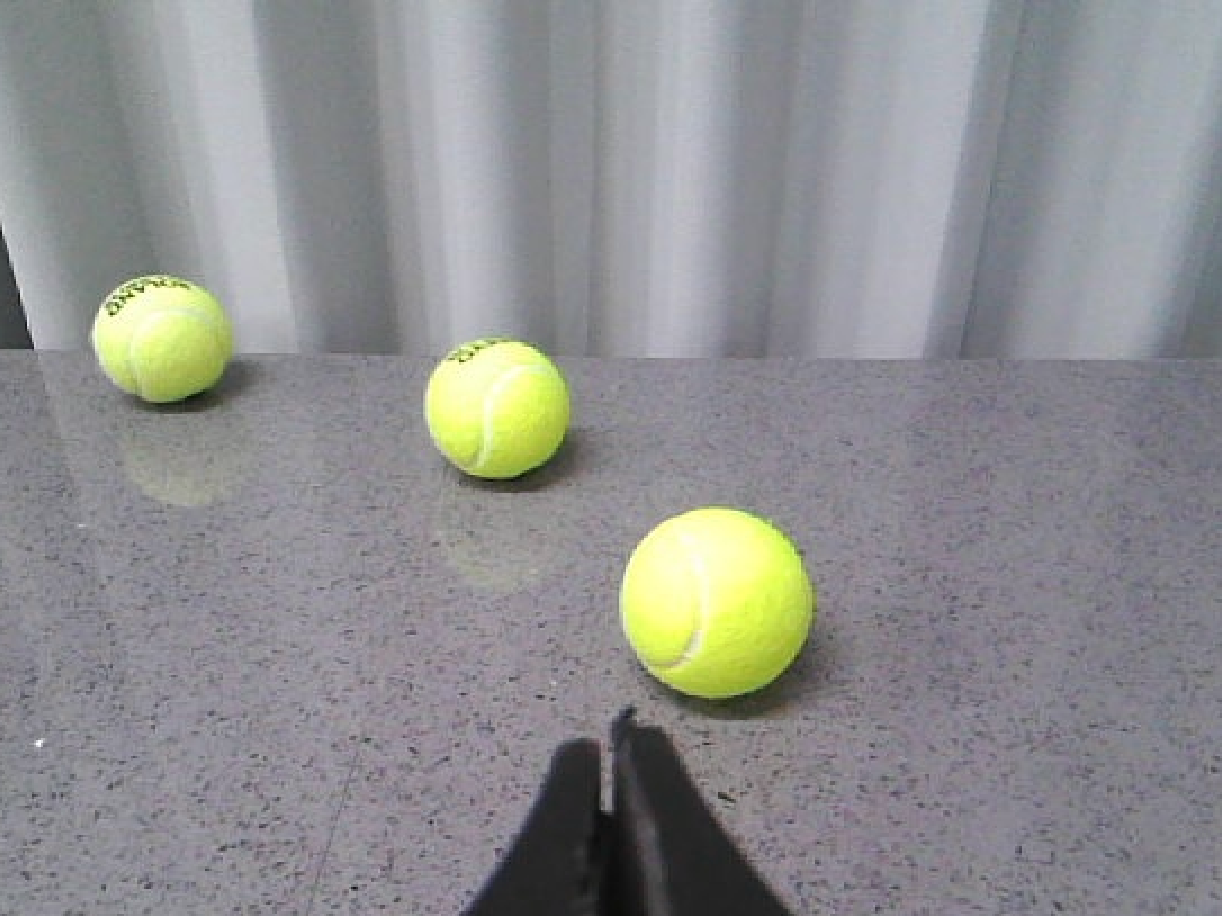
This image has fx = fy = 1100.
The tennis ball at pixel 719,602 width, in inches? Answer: Just about 2.6 in.
